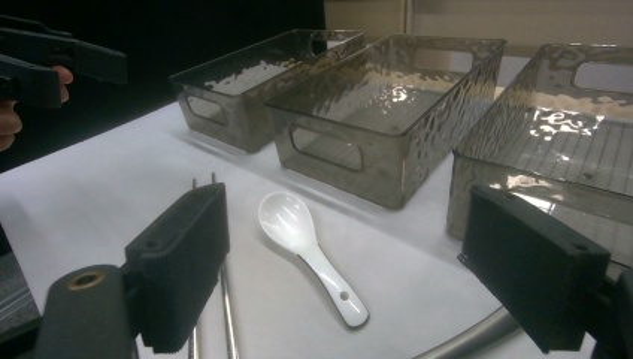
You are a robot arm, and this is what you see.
- From this vantage point, how far off is the spot at pixel 545,205? Reply in plain English.
- Approximately 191 millimetres.
- is the spot at pixel 114,205 more distant from the lens than the spot at pixel 580,253
(yes/no)
- yes
- how far away is the spot at pixel 353,214 from the camera in this shot
Reply in plain English.
- Around 290 millimetres.
- How far into the scene is the spot at pixel 254,208, counting from the camera? Reply in plain English.
- Its depth is about 315 millimetres.
- In this picture, how far from the camera is the spot at pixel 60,177? Reply in plain English.
- 416 millimetres, roughly.
- How far does the camera sit from the spot at pixel 448,60? Reply in plain English.
- It's about 437 millimetres away.
